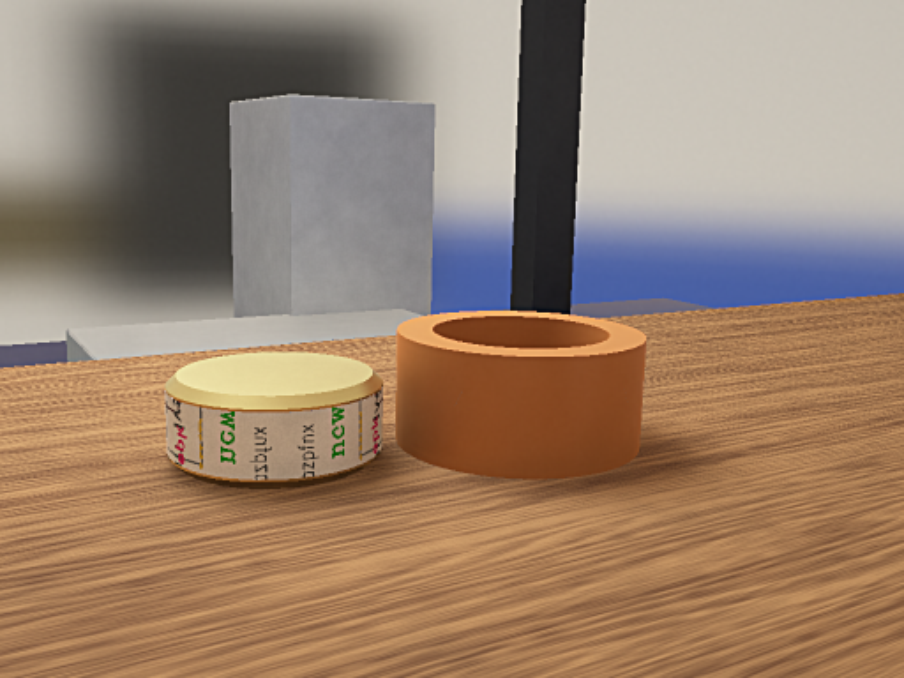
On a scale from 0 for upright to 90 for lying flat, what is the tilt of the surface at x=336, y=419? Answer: Approximately 0°.
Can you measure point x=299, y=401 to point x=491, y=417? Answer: Approximately 73 millimeters.
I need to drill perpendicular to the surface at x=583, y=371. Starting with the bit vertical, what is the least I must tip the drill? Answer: Approximately 90°.
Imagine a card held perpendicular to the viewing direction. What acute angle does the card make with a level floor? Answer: Approximately 79°.
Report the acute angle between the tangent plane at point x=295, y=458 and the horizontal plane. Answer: Approximately 90°.
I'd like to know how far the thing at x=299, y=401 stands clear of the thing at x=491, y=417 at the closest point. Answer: Approximately 9 millimeters.
